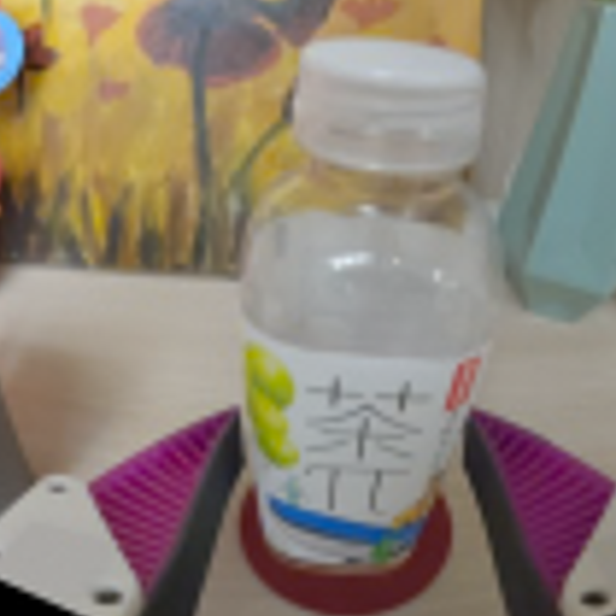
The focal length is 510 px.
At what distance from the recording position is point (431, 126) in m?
0.087

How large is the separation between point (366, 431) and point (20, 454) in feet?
0.517

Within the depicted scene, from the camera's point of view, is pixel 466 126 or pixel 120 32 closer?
pixel 466 126

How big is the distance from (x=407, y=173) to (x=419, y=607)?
17.2 cm

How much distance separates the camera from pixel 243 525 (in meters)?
0.207

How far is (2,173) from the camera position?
0.997 feet

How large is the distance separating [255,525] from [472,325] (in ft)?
0.475

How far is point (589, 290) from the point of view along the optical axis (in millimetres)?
282

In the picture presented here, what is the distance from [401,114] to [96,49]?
266mm

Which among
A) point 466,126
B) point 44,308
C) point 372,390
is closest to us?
point 466,126

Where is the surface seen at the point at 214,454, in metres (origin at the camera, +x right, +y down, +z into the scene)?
(-0.025, 0.040, 0.132)

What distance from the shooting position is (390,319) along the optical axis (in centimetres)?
10.5

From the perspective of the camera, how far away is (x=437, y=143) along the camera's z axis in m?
0.090

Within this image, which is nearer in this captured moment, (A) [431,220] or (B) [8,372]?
(A) [431,220]

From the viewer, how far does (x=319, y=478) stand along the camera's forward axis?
139 mm

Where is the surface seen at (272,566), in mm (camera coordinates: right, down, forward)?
(-16, 108, 192)

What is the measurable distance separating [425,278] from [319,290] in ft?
0.071

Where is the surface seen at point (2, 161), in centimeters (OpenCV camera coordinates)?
(-21.5, -9.1, 30.0)

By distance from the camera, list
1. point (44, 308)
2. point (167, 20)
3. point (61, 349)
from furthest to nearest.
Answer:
point (44, 308) > point (61, 349) > point (167, 20)

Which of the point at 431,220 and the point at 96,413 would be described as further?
the point at 96,413

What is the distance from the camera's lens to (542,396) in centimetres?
26.7

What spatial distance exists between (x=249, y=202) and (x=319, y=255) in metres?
0.219

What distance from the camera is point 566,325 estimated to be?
0.317 meters
